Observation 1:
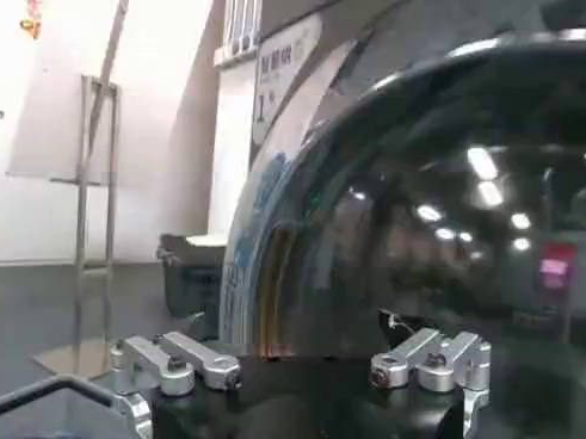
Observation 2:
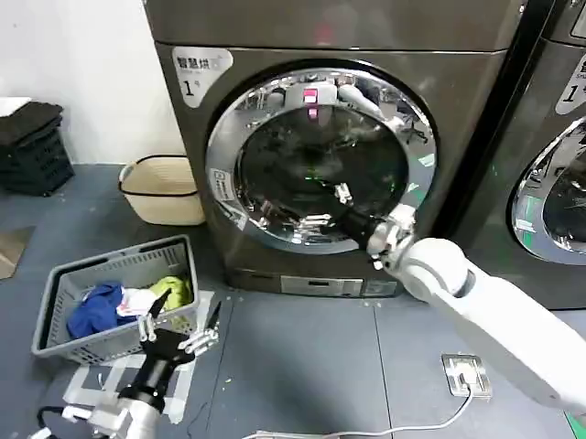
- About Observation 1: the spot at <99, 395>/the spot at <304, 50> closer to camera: the spot at <304, 50>
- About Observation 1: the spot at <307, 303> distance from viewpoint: 41.5 centimeters
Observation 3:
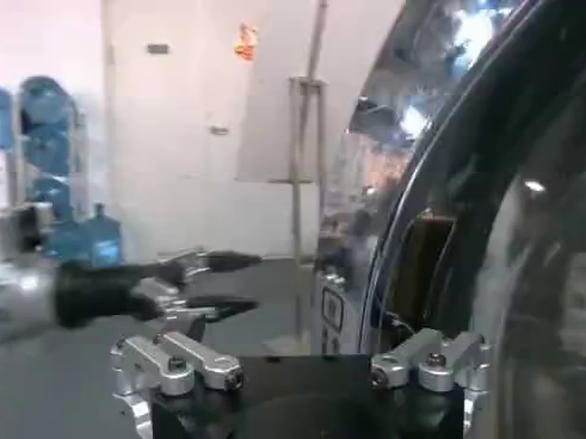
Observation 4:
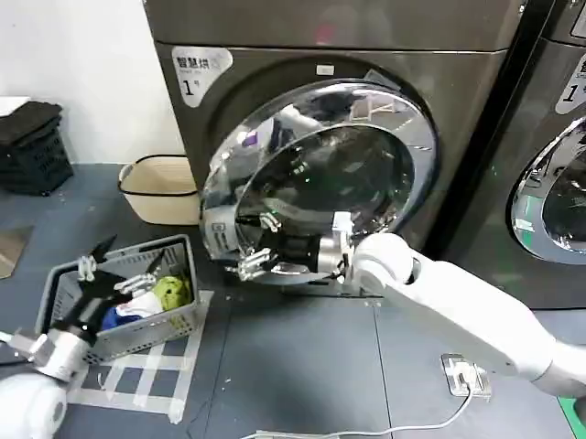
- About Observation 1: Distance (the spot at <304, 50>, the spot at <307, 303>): 26.1 centimeters
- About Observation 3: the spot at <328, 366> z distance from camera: 14.4 centimeters
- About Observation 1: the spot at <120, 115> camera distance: 147.6 centimeters
